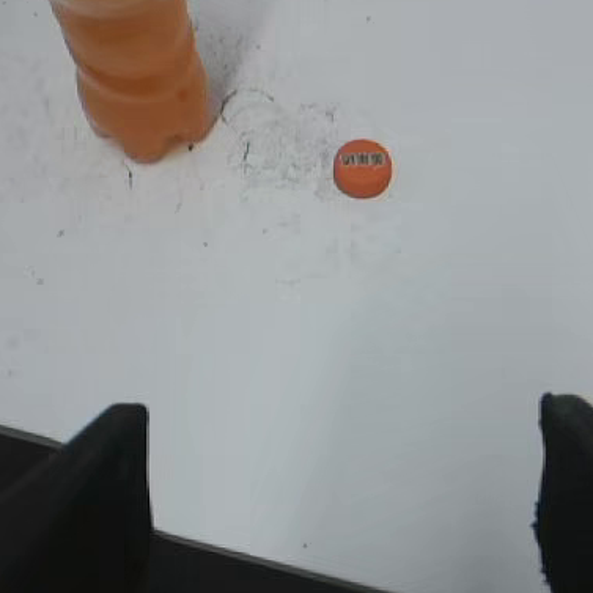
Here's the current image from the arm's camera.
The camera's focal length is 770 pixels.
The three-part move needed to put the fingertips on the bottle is 3.3 inches to the left, 2.1 inches up and 8.8 inches forward.
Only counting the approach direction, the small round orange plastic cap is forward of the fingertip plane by 10.5 inches.
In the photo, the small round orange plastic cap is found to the right of the gripper.
